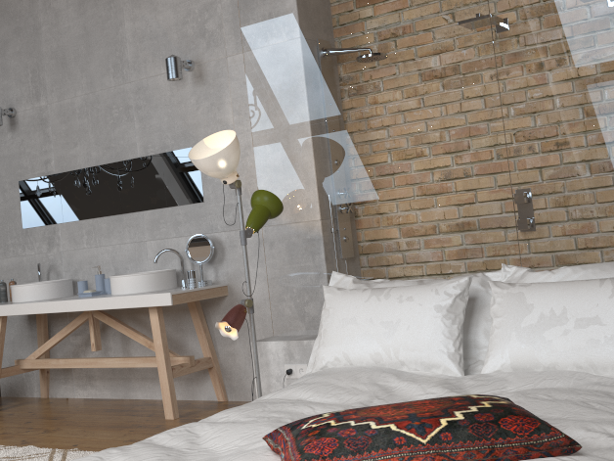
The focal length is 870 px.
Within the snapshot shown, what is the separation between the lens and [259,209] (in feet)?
14.6

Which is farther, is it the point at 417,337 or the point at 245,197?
the point at 245,197

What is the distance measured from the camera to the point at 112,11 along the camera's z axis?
6.12 metres

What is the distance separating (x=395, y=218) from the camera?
431cm

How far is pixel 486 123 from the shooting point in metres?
4.03

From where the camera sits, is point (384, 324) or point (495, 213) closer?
point (384, 324)

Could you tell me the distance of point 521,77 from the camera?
3937 mm

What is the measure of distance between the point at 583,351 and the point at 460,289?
1.93 feet

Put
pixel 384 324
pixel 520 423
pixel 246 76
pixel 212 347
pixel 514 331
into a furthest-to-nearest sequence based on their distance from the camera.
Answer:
pixel 212 347 > pixel 246 76 > pixel 384 324 > pixel 514 331 > pixel 520 423

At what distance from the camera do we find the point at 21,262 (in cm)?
677

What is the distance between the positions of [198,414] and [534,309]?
8.64ft

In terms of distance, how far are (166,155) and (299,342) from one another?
2.07 m

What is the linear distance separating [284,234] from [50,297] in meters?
2.25

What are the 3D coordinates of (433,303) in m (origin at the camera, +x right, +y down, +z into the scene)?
(0.52, 0.30, 3.63)

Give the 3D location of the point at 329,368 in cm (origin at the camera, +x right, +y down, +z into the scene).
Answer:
(10, 59, 378)

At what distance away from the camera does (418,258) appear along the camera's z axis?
426 centimetres

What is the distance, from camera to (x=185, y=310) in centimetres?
589

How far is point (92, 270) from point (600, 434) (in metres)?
4.62

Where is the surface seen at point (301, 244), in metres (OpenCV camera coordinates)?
(-0.03, 0.07, 4.61)

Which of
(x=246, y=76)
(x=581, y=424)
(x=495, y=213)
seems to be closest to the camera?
(x=581, y=424)

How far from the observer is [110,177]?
20.3 ft

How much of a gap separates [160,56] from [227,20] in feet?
1.99

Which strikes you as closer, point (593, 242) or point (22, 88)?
point (593, 242)
